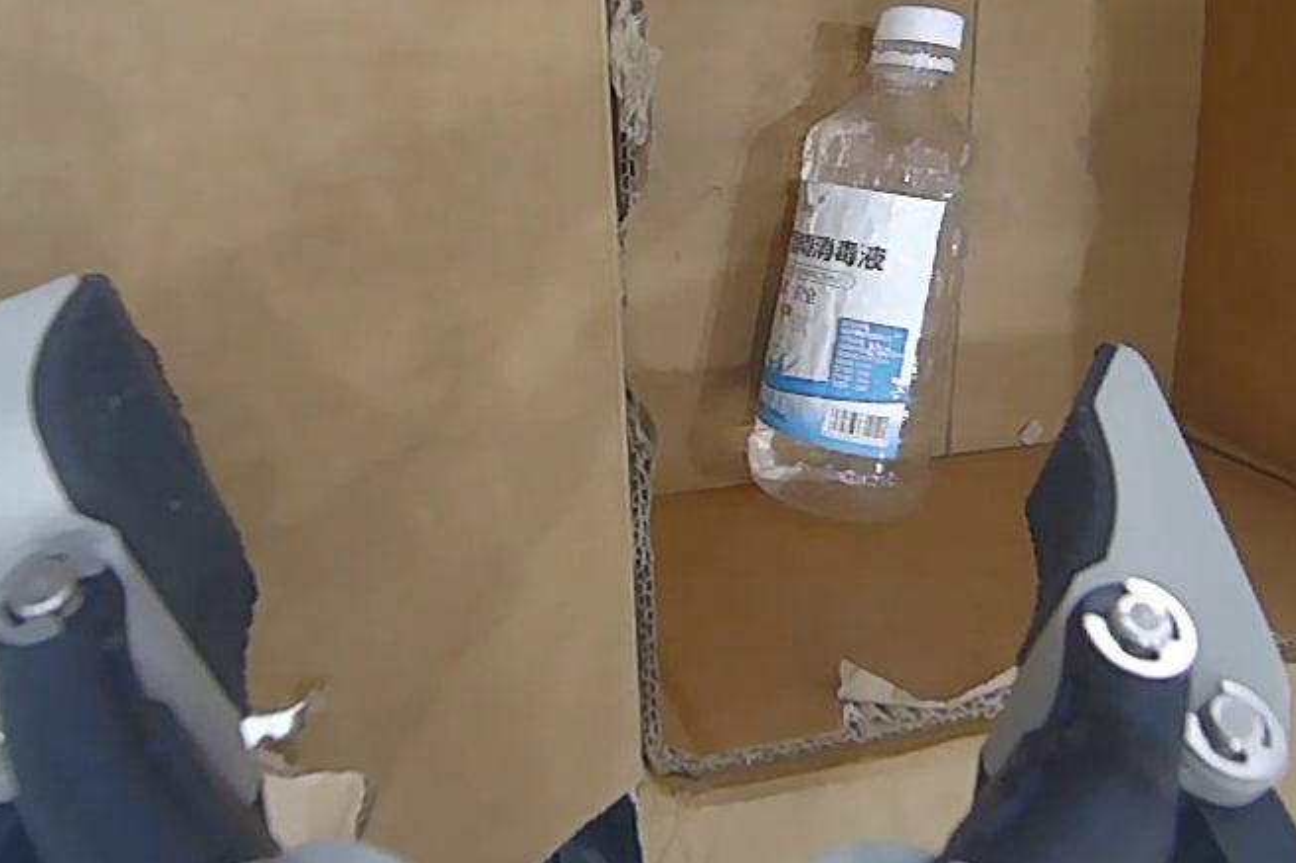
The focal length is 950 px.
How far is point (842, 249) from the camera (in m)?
0.320
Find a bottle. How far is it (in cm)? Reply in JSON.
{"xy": [864, 316], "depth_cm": 31.8}
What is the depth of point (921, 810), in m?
0.238
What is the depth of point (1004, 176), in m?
0.384
